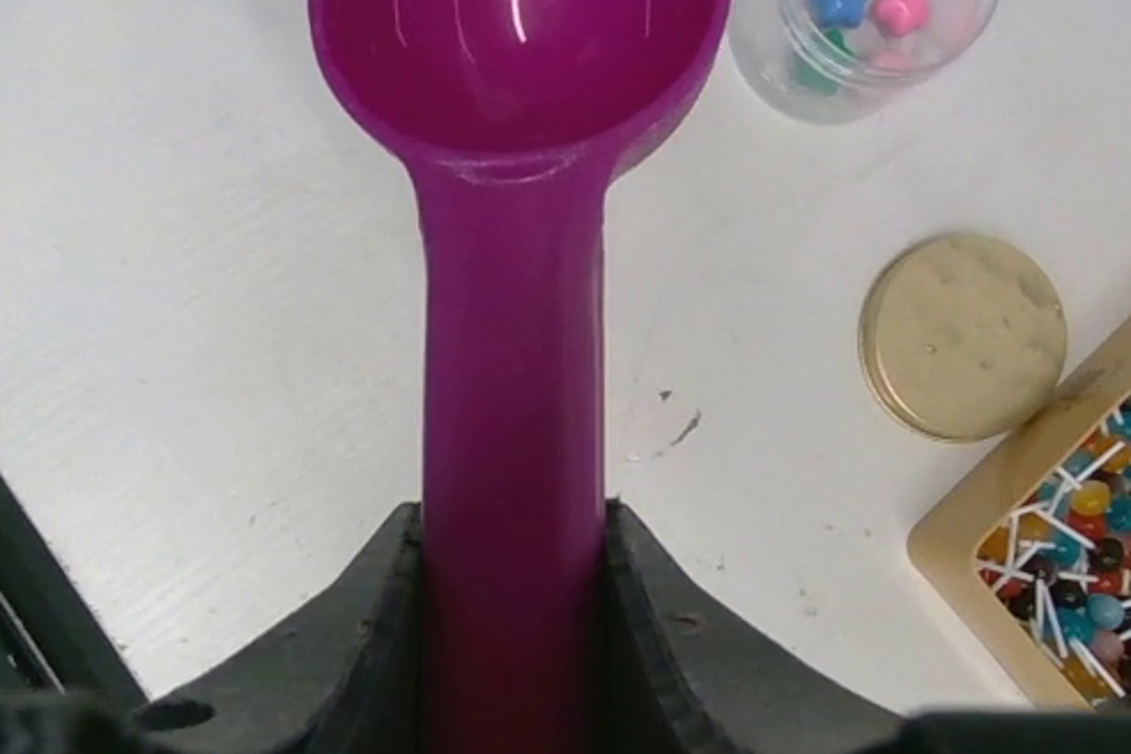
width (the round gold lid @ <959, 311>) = 8 cm.
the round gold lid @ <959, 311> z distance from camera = 40 cm.
